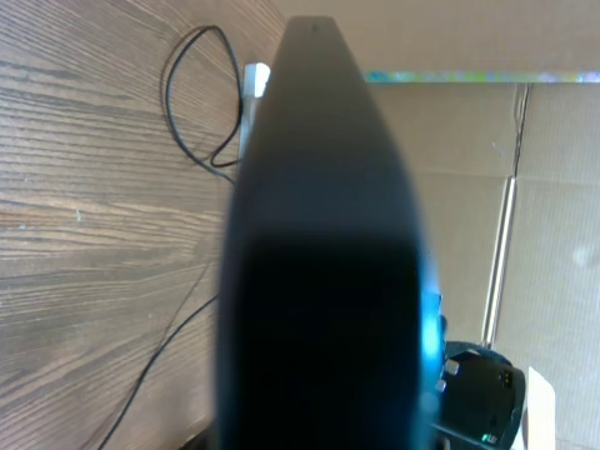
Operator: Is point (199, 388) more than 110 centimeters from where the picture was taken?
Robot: no
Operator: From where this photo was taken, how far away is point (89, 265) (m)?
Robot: Looks like 0.420 meters.
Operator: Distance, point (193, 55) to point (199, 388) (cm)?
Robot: ~50.2 centimeters
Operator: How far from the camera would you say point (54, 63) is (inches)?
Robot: 14.1 inches.
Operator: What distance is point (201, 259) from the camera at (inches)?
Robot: 24.1 inches from the camera.
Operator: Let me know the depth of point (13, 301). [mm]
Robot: It's about 350 millimeters away.
